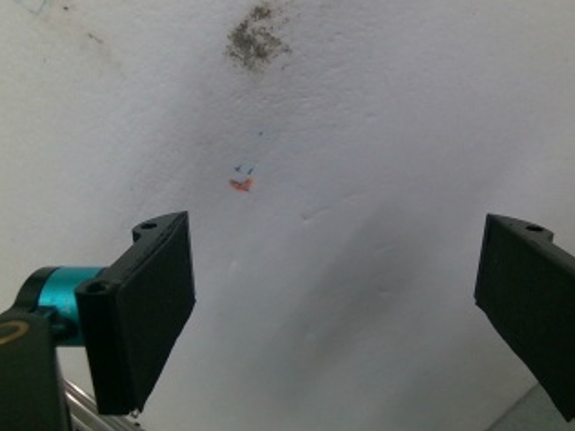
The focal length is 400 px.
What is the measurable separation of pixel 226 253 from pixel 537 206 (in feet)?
0.408

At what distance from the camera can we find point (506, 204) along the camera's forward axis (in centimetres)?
14.6

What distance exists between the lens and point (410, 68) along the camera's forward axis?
0.471 feet

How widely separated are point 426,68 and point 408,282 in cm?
8.3

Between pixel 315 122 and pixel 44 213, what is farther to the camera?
pixel 44 213

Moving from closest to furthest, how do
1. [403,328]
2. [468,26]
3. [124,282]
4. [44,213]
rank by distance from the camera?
[124,282]
[468,26]
[403,328]
[44,213]

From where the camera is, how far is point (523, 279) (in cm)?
8.6

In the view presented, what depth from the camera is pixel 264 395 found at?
182 mm

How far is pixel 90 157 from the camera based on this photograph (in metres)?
0.175

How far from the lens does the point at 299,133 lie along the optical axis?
0.510ft

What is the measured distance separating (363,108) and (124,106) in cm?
9.9

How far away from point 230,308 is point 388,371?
0.074 meters

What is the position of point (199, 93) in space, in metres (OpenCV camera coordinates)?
(-0.035, -0.049, 0.160)

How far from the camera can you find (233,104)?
15.8cm

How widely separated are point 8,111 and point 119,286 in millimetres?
158

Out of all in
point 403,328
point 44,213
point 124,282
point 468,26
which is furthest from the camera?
point 44,213

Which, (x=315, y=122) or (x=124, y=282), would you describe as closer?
(x=124, y=282)

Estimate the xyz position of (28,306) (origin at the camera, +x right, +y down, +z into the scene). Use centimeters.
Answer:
(-4.9, 1.7, 7.5)

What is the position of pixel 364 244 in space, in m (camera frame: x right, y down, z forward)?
(0.031, 0.012, 0.159)

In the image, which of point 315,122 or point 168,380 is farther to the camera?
point 168,380

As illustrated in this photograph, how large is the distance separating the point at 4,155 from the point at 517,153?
218mm

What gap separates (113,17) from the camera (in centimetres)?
16.1

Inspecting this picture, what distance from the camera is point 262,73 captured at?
154 mm
